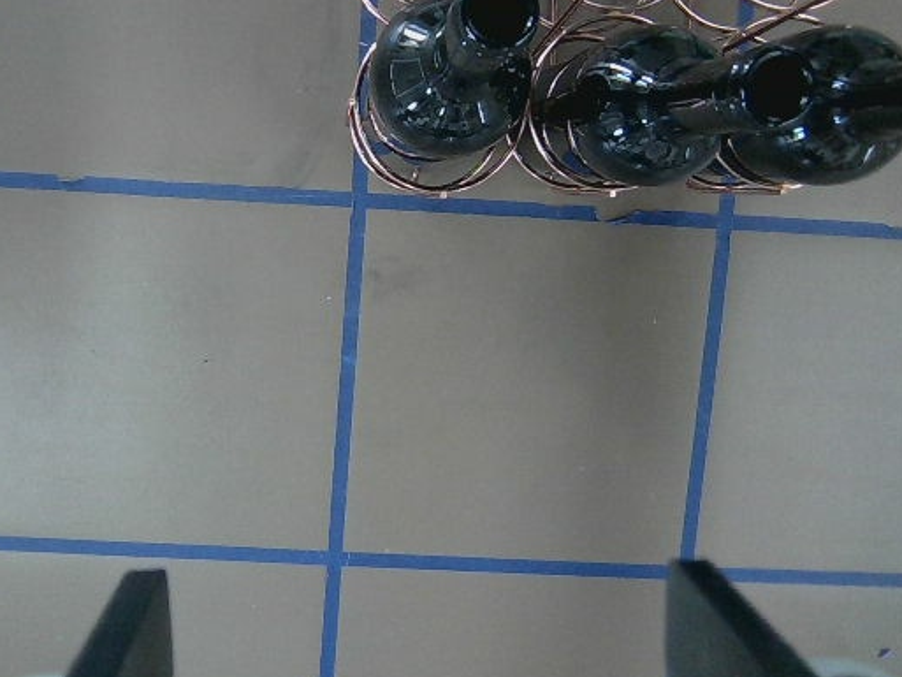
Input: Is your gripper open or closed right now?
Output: My gripper is open, with its two fingers spread wide apart.
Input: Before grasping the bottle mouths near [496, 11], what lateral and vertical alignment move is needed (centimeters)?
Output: right: 3.5; up: 13.7
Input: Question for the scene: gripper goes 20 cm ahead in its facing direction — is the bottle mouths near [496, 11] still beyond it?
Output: nope
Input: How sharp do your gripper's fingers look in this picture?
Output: Blurry and out of focus
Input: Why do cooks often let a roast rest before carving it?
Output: Resting helps the meat hold on to its juices when it is cut.
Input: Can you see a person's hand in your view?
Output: No, there is no hand in view.
